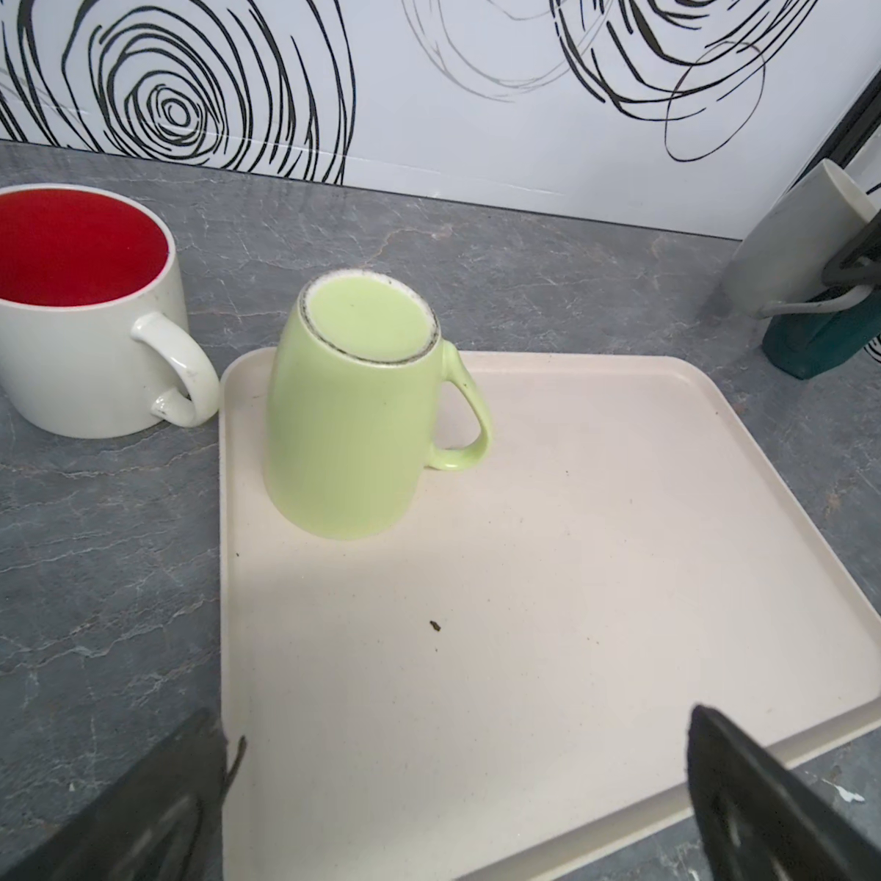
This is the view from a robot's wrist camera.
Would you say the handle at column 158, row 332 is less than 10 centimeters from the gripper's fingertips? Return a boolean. false
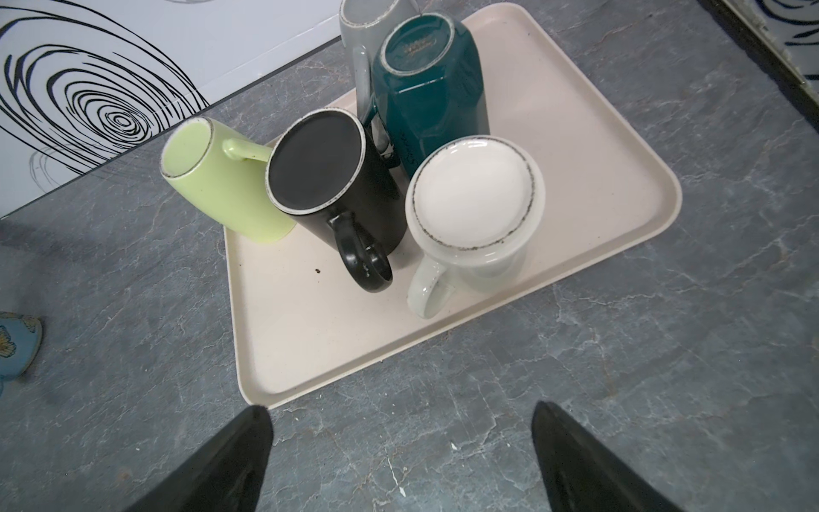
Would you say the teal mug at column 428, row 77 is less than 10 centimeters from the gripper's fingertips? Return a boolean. false
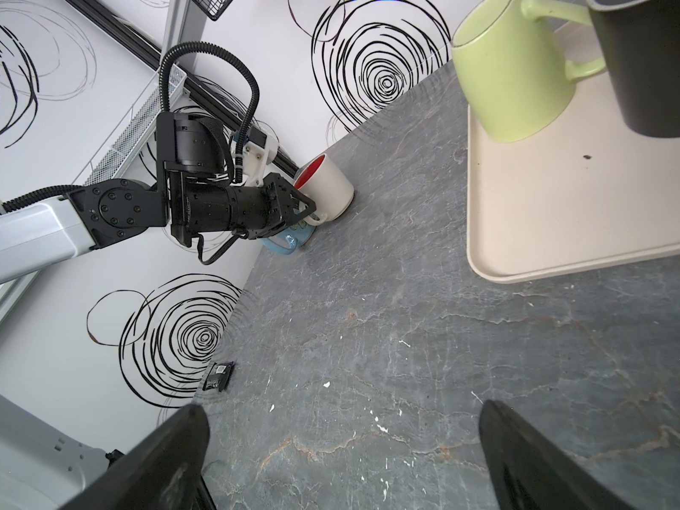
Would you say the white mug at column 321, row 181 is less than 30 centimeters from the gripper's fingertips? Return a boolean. false
